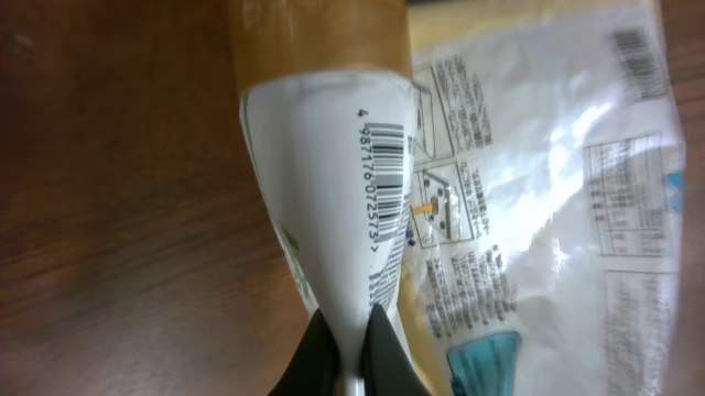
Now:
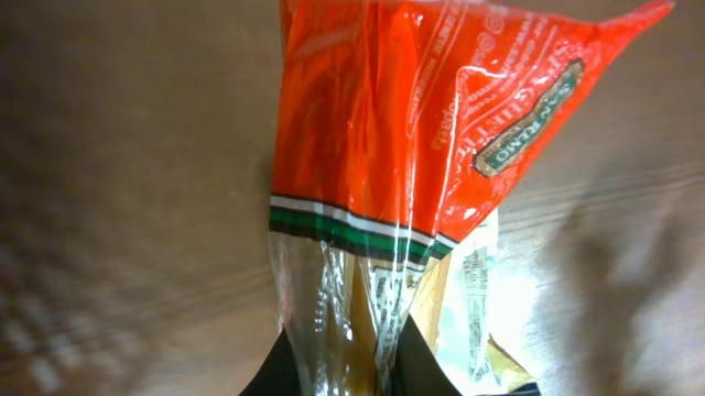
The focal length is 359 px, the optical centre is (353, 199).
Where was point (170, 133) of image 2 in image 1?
out of view
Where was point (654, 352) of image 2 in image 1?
out of view
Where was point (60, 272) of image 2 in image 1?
out of view
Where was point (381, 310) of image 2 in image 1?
moved
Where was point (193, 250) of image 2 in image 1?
out of view
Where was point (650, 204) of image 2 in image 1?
out of view
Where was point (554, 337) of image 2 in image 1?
out of view
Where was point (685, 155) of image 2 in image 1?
out of view
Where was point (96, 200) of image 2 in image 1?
out of view
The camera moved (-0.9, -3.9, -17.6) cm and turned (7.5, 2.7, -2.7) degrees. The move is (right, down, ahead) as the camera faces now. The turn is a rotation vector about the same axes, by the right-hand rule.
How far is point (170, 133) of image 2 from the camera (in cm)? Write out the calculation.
Same point in image 1: out of view, so can't triangulate
Depth ~ 27.9 cm
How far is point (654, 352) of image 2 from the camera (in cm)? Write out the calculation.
Same point in image 1: out of view, so can't triangulate
Depth ~ 43.7 cm
